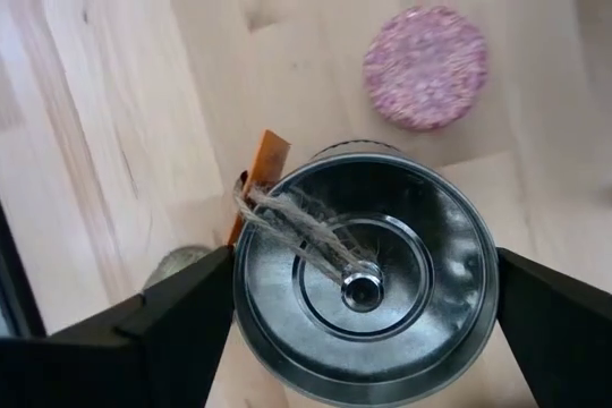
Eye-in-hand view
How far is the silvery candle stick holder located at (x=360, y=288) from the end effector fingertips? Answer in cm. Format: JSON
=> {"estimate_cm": 1.2}
